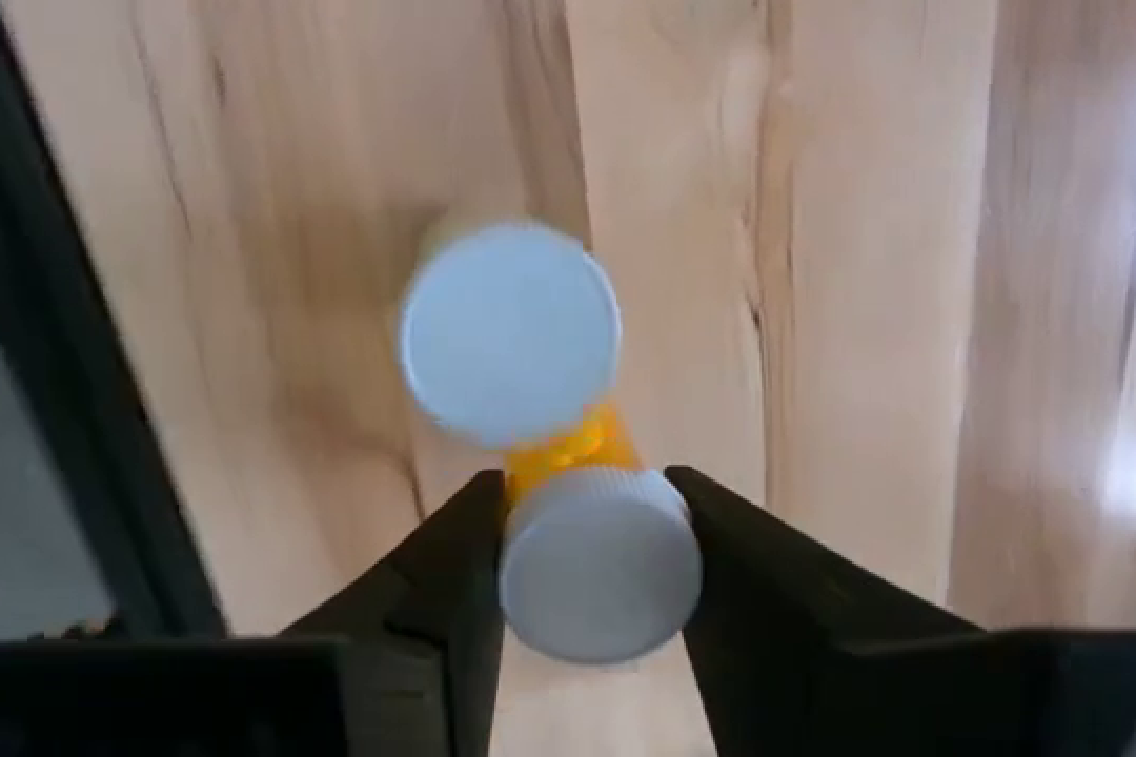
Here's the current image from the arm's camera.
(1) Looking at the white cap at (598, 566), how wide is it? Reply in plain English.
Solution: 2.4 centimetres, roughly.
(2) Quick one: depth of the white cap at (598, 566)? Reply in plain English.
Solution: It's roughly 8.1 centimetres from the lens.
